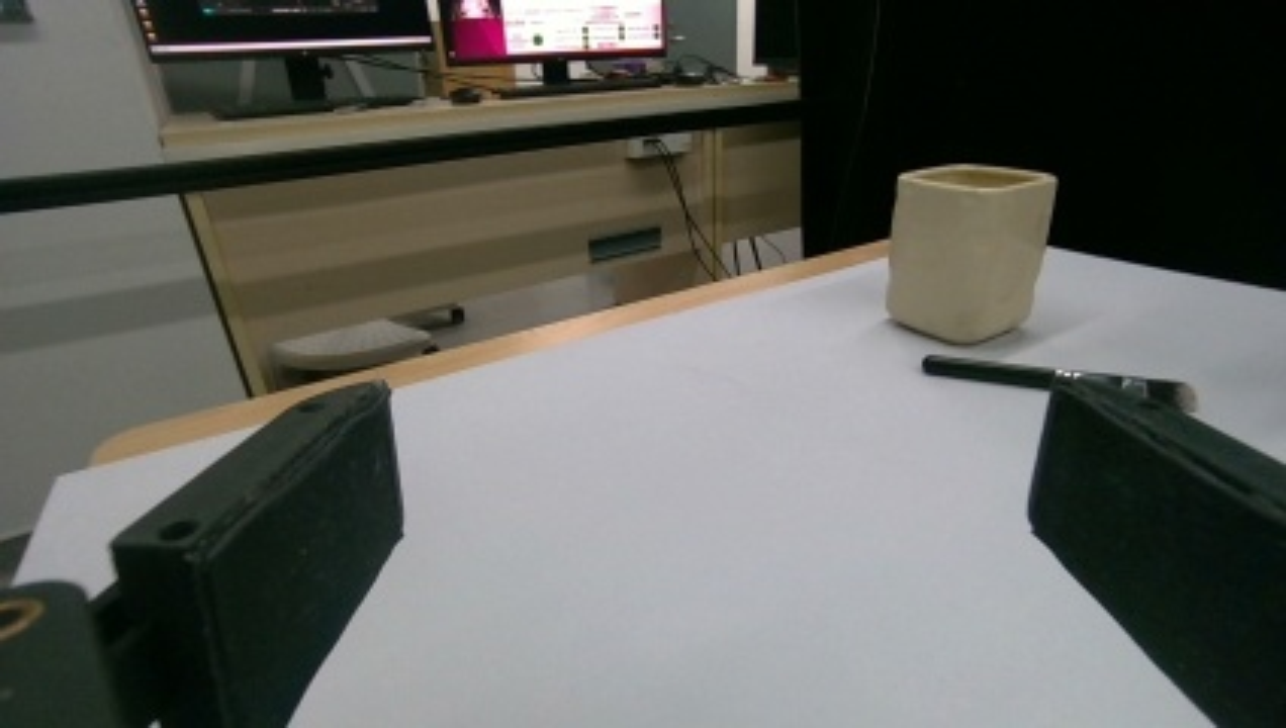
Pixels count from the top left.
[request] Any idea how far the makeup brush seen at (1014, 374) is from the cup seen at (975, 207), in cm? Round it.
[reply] 11 cm.
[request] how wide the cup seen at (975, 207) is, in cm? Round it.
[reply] 10 cm.
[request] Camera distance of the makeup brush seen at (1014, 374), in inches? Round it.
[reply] 16 in.
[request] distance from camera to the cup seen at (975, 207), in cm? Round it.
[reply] 41 cm.
